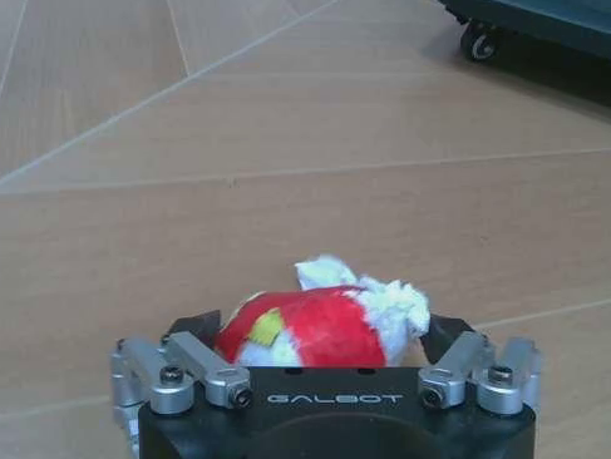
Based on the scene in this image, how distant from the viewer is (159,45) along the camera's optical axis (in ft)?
1.38

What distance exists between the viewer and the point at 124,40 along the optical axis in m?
0.42

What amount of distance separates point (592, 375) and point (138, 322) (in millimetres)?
209

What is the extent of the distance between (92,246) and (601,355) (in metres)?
0.26

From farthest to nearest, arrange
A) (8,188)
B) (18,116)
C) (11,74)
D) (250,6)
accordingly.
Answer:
(250,6)
(11,74)
(18,116)
(8,188)

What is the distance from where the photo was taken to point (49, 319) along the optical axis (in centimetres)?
21.1

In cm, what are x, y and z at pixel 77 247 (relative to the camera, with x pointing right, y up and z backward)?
(-11.4, -0.9, -24.2)

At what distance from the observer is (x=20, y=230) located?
245 mm

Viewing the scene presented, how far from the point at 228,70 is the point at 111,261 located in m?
0.23

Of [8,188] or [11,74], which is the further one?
[11,74]

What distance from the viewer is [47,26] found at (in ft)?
1.38

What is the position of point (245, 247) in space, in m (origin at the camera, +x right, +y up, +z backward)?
(-0.032, -0.009, -0.259)

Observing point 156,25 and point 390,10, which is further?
point 390,10

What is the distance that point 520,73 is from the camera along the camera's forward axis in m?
0.49

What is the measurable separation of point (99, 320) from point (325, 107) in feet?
0.79

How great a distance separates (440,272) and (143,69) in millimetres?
280

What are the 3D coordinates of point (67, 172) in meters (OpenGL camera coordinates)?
(-0.140, 0.033, -0.283)

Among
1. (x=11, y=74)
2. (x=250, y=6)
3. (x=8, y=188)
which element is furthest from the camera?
(x=250, y=6)

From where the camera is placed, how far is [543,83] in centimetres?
47.9

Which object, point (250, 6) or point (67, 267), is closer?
point (67, 267)

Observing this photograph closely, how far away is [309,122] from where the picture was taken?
1.188 ft

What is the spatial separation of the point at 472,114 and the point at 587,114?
0.12 metres

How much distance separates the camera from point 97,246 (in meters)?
0.24
